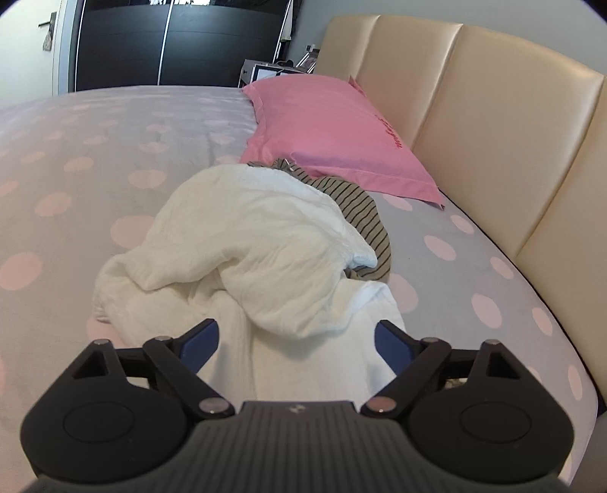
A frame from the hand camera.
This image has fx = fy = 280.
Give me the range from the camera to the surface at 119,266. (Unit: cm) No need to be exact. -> 23
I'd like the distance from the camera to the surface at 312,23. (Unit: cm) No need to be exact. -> 136
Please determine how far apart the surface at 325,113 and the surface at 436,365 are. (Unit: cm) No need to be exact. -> 65
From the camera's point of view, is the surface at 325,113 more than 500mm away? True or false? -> True
